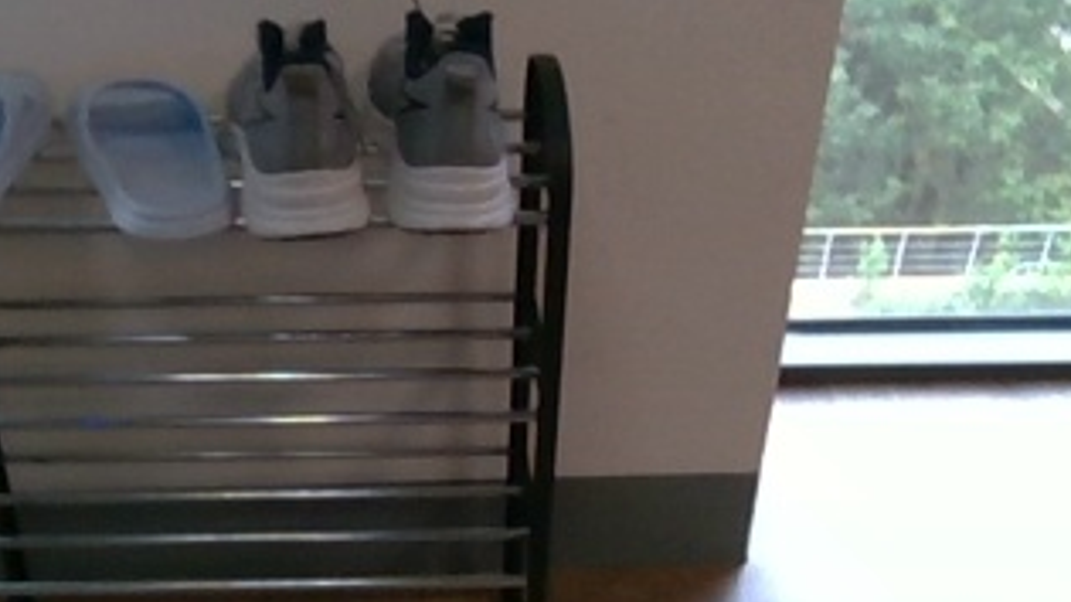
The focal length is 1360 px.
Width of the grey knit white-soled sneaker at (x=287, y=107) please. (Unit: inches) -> 3.4
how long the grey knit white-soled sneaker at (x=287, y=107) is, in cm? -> 14.9
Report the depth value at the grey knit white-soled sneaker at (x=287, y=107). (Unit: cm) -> 94.8
